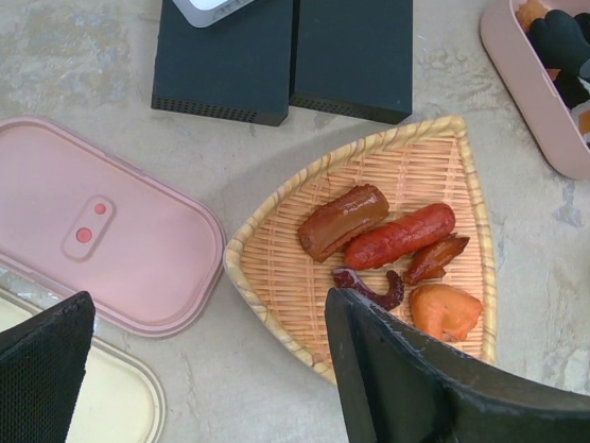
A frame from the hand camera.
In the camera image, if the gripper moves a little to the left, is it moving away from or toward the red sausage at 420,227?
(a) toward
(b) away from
(b) away from
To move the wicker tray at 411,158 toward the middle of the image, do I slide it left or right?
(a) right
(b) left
(b) left
